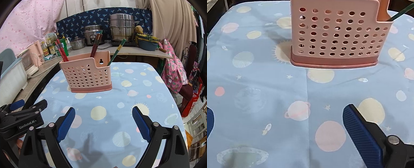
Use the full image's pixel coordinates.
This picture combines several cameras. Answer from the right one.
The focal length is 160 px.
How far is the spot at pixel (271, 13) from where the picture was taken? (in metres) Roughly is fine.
0.42 m.
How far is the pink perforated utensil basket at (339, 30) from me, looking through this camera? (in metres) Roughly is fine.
0.25 m.
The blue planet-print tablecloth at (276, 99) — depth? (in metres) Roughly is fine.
0.27 m.
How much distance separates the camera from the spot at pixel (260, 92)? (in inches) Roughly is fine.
11 in.
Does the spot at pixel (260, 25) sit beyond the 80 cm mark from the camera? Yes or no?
No.
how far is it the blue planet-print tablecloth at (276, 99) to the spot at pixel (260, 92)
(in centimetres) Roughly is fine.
3 cm.
